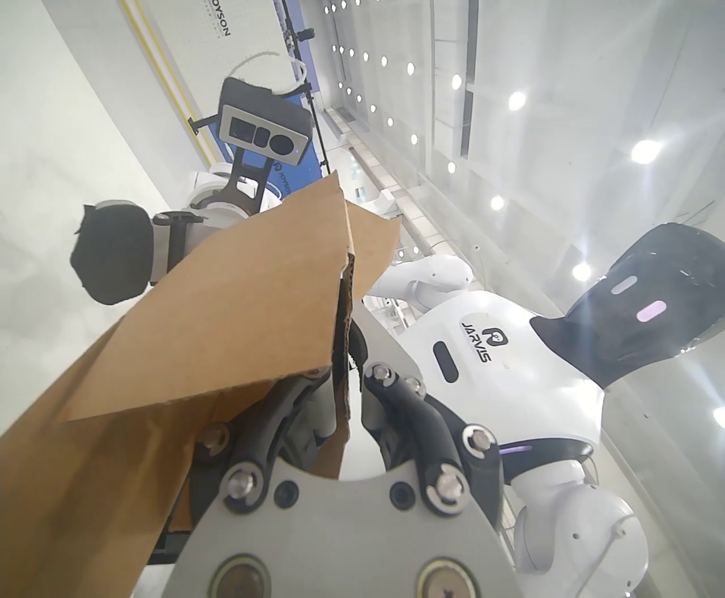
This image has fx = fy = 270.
For point (528, 517) and point (606, 75), which is farther from the camera?
Point (606, 75)
How far from point (528, 517) is point (382, 8)?
797 cm
Depth to point (382, 8), please.
514 cm
How far back from the lens is point (276, 45)?
218 cm
